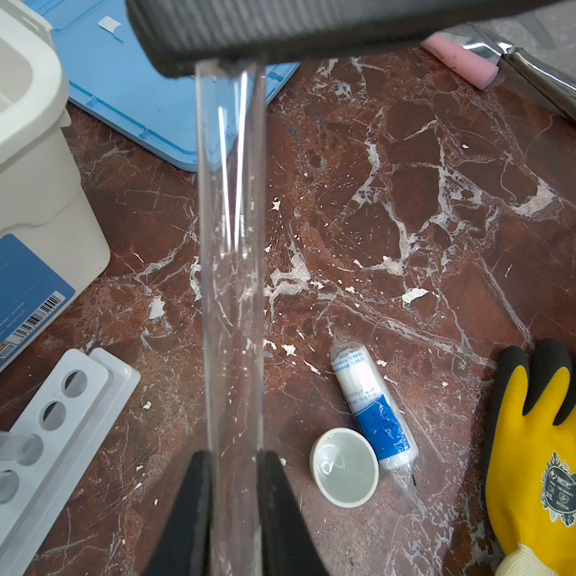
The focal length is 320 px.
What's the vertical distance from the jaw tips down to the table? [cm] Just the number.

17.6

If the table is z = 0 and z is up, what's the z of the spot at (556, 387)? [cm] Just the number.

2.6

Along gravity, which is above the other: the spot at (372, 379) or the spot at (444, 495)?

spot at (372, 379)

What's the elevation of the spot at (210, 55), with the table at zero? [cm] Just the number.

24.3

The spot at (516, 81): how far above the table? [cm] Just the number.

0.0

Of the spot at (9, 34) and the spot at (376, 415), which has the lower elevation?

spot at (376, 415)

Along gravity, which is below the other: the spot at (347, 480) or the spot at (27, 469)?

spot at (347, 480)

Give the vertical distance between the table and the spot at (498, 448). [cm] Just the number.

1.9

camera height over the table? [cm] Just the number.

28.2

